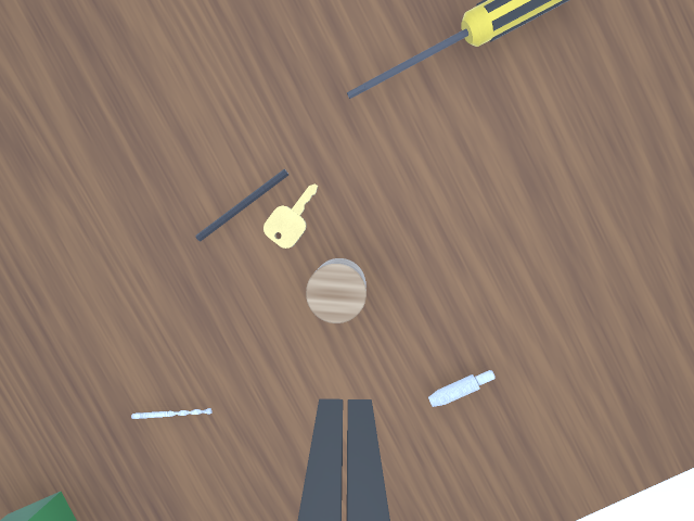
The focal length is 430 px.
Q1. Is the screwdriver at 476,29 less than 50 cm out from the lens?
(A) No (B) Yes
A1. (B) Yes

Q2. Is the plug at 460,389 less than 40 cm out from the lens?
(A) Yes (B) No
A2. (A) Yes

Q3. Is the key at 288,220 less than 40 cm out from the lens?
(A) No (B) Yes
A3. (B) Yes

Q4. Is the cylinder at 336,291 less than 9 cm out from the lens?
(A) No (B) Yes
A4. (A) No

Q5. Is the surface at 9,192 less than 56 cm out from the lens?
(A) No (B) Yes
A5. (B) Yes

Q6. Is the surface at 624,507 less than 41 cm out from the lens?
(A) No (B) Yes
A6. (A) No

